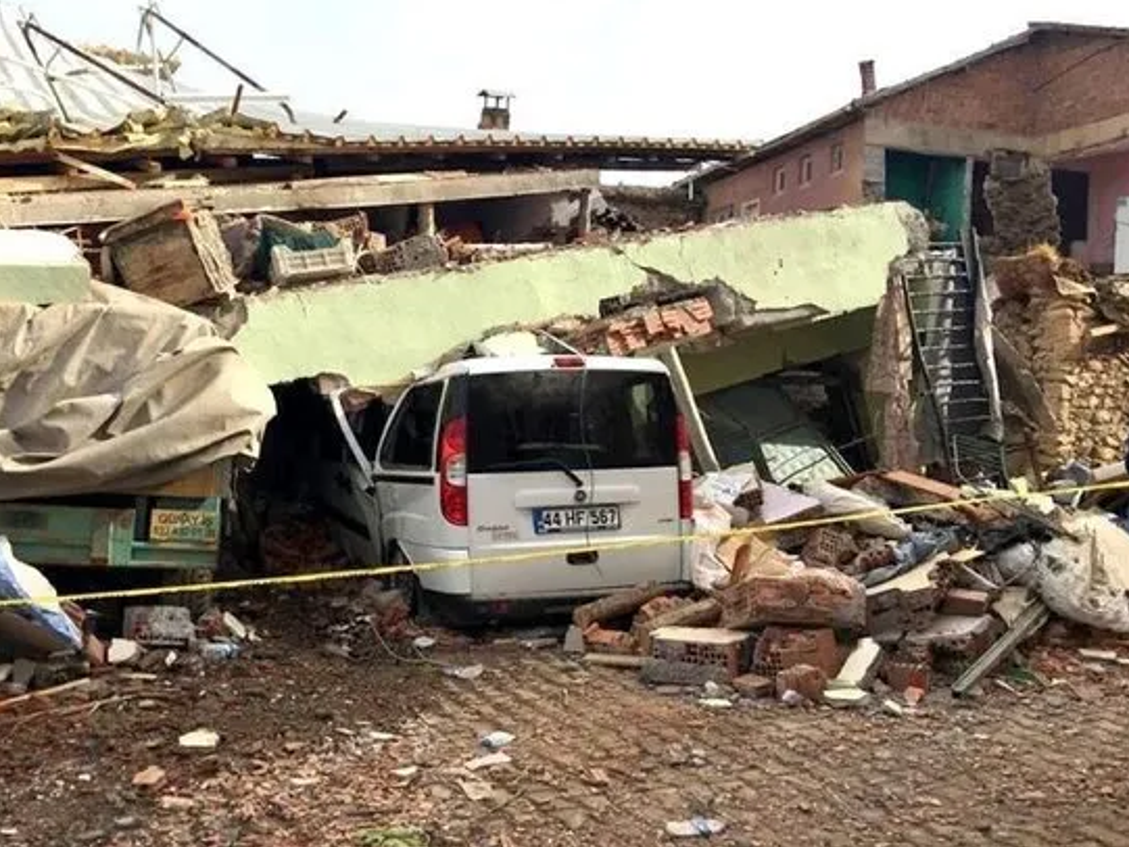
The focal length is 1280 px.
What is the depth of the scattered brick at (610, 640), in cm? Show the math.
Opposite edges: (584, 637), (635, 641)
True span ≈ 29.0 cm
Apparent span = √((635 - 584)² + (641 - 637)²) = 51 px
Depth = focal length × true span / apparent span = 1280 × 29.0 / 51 = 727.8 cm
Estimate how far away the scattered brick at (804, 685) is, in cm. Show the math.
Opposite edges: (774, 683), (827, 683)
True span ≈ 26.0 cm
Apparent span = 827 - 774 = 53 px
Depth = focal length × true span / apparent span = 1280 × 26.0 / 53 = 627.9 cm
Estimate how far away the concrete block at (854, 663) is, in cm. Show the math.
Opposite edges: (872, 639), (840, 687)
True span ≈ 29.7 cm
Apparent span = √((872 - 840)² + (687 - 639)²) = 58 px
Depth = focal length × true span / apparent span = 1280 × 29.7 / 58 = 655.4 cm
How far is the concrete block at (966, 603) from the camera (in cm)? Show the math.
Opposite edges: (940, 601), (991, 604)
True span ≈ 27.9 cm
Apparent span = √((991 - 940)² + (604 - 601)²) = 51 px
Depth = focal length × true span / apparent span = 1280 × 27.9 / 51 = 700.2 cm
